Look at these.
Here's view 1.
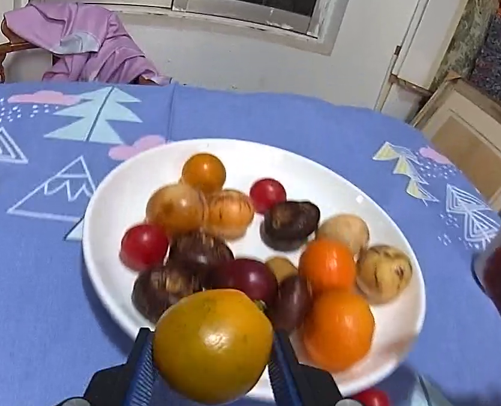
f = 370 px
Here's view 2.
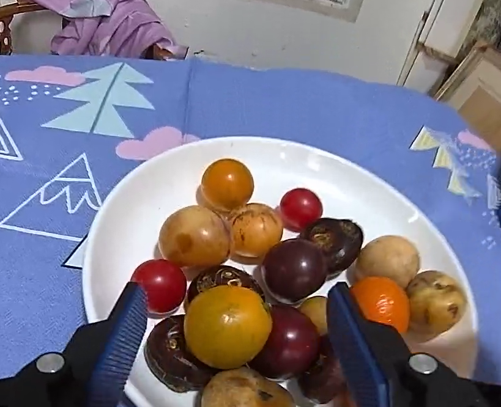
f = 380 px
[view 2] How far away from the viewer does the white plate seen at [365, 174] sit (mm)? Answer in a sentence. The white plate seen at [365, 174] appears at a camera distance of 311 mm.
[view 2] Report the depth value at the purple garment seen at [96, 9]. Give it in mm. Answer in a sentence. The range from the camera to the purple garment seen at [96, 9] is 774 mm.
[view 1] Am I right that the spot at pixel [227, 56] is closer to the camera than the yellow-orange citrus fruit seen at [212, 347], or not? nope
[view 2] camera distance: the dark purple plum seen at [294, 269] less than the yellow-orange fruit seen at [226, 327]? nope
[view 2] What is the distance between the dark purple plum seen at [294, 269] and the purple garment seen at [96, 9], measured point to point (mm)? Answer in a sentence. The real-world distance between the dark purple plum seen at [294, 269] and the purple garment seen at [96, 9] is approximately 859 mm.
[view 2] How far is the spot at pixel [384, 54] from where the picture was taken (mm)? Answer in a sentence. The spot at pixel [384, 54] lies at roughly 1346 mm from the camera.
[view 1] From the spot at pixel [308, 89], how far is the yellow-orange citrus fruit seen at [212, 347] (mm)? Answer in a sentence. Measured in 3D, the distance from the spot at pixel [308, 89] to the yellow-orange citrus fruit seen at [212, 347] is 1443 mm.
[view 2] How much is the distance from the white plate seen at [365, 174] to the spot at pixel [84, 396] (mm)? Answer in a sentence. distance from the white plate seen at [365, 174] to the spot at pixel [84, 396] is roughly 284 mm
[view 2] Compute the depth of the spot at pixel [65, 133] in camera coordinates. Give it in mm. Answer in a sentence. The spot at pixel [65, 133] has a depth from the camera of 305 mm.
